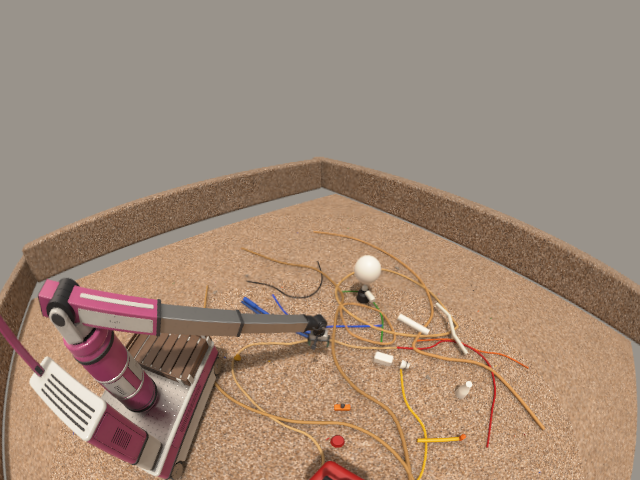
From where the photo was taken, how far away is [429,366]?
134.5cm

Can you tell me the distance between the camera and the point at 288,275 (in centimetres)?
220.7

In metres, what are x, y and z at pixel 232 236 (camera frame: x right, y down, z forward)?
(-1.058, -0.042, 2.832)

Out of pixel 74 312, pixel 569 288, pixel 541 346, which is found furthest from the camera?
pixel 569 288

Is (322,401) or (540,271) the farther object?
(540,271)

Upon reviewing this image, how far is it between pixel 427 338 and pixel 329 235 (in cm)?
166.7

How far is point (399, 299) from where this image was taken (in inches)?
75.84

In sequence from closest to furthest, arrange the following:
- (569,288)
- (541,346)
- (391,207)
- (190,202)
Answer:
1. (541,346)
2. (569,288)
3. (190,202)
4. (391,207)

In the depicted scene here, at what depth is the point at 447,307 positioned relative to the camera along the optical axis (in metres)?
1.811

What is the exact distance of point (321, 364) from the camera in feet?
4.614

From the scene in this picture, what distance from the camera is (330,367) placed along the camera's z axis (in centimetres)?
138.6

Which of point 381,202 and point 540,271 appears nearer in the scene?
point 540,271

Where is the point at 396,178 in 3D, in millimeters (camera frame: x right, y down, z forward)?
(1051, -845, 3181)

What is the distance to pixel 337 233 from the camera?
2923 mm

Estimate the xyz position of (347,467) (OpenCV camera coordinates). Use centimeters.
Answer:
(13.5, 111.5, 82.8)

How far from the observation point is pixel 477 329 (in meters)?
1.568

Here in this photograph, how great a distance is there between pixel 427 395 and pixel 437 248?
1844 mm

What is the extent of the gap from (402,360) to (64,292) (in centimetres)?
173.3

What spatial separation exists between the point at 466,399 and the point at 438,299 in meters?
0.921

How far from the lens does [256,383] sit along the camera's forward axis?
126.2 cm

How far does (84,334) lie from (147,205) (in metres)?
2.559

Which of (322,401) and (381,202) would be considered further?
(381,202)

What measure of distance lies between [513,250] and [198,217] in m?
3.994
